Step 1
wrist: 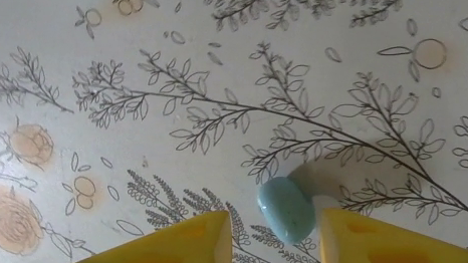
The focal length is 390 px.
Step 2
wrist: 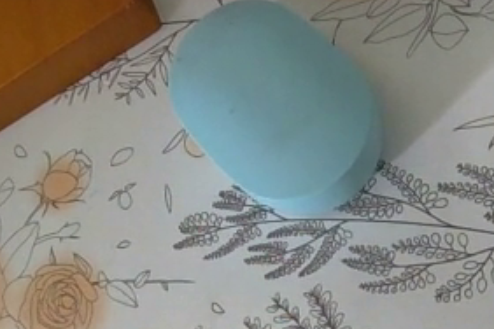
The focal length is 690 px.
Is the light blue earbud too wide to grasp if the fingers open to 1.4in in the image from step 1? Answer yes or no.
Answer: no
